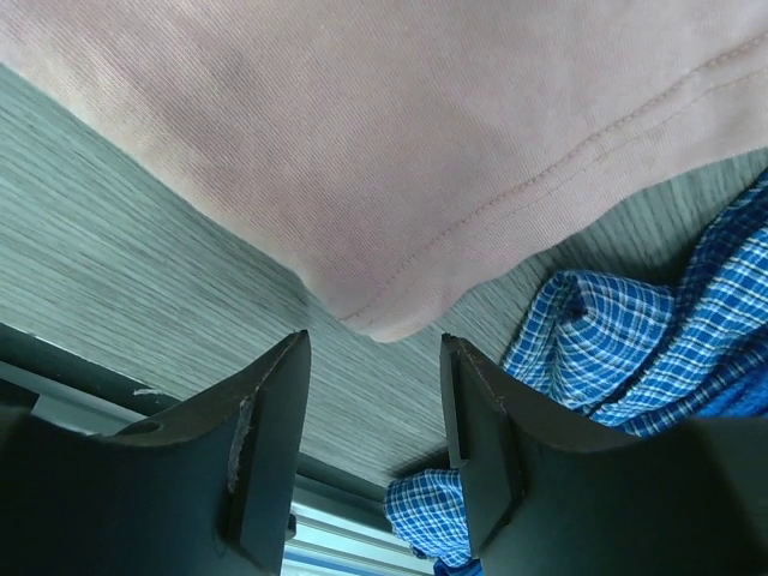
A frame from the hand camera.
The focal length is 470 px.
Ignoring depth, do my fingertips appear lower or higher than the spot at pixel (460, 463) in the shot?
higher

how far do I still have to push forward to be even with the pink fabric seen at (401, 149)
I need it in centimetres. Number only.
1.9

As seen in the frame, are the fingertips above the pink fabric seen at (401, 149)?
no

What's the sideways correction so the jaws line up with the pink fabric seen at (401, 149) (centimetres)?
0.7 to the right

